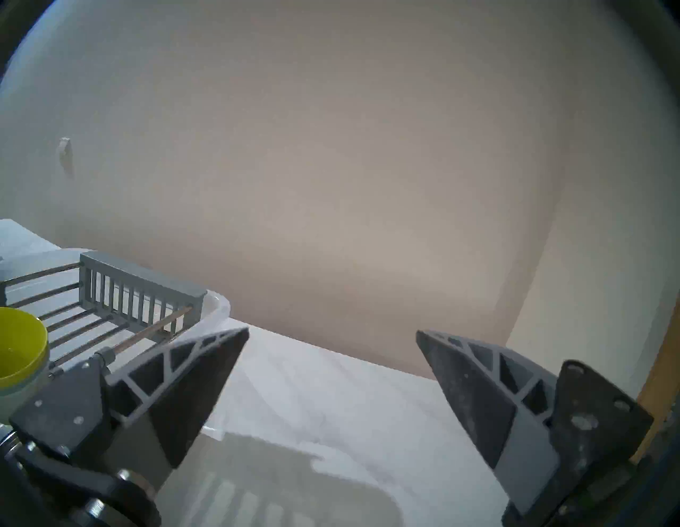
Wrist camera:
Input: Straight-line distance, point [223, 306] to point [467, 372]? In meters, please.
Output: 0.317 meters.
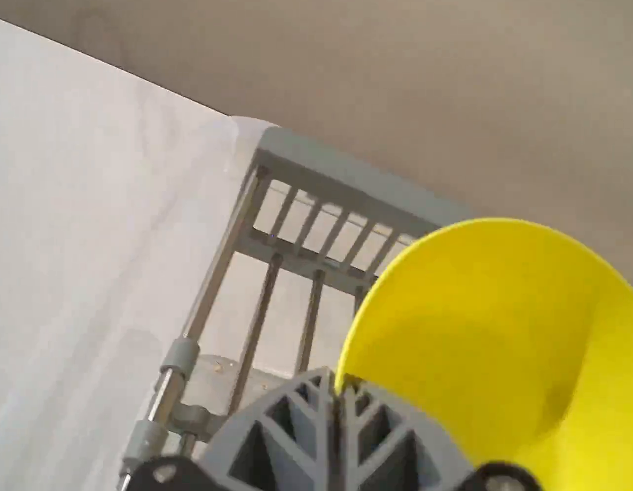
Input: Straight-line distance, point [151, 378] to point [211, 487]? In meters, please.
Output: 0.362 meters.
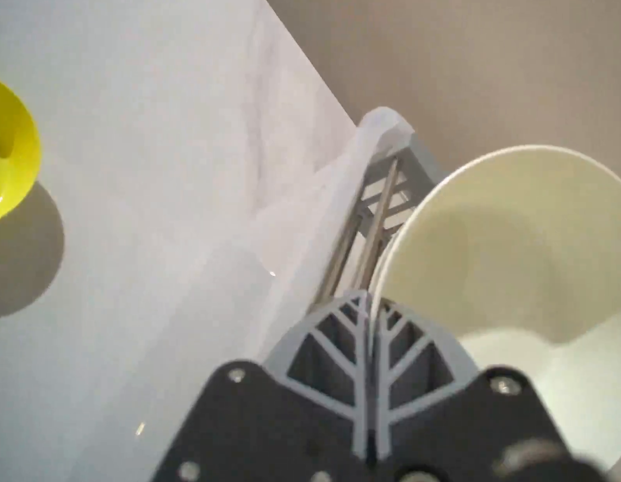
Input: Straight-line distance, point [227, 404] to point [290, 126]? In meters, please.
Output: 0.537 meters.
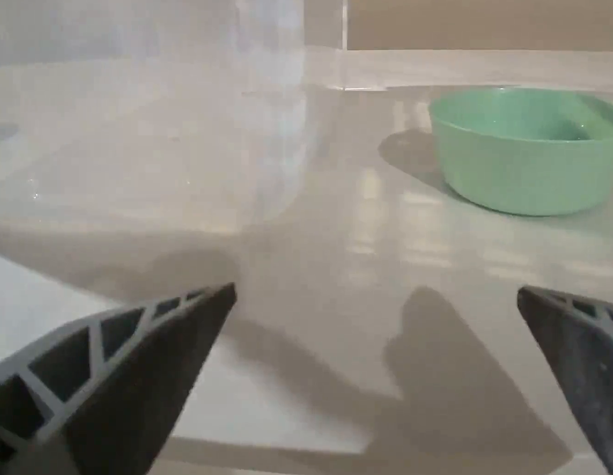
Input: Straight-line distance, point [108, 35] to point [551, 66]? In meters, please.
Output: 0.662 meters.
